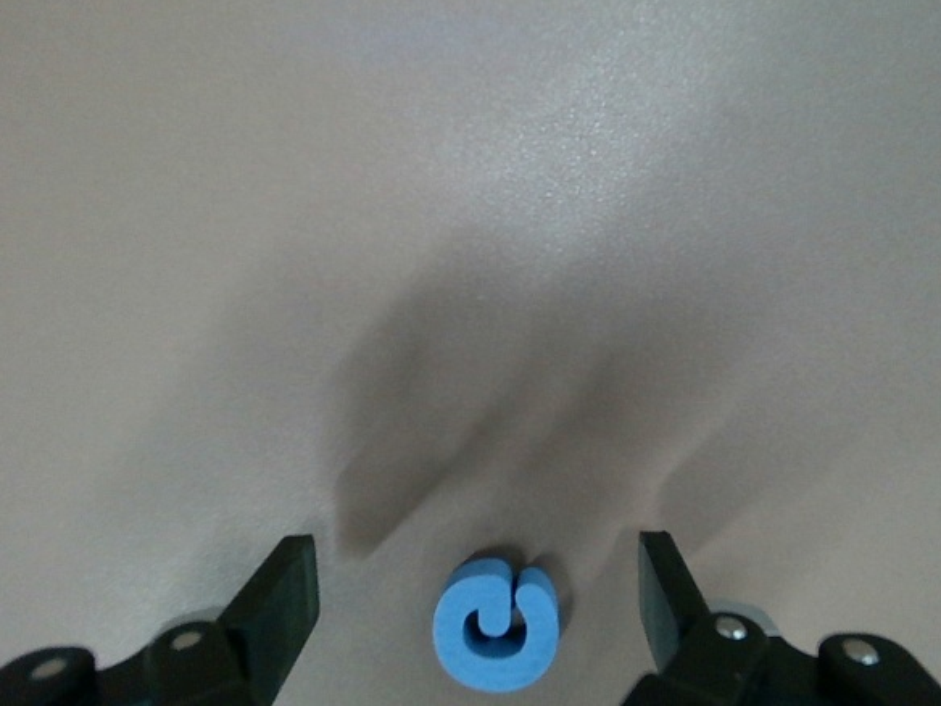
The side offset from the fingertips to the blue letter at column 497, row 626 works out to 5 millimeters to the right.
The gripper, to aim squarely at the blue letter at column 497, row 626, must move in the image down.
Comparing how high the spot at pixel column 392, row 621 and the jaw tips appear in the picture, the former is lower.
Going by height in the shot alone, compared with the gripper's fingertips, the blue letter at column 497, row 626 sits lower.
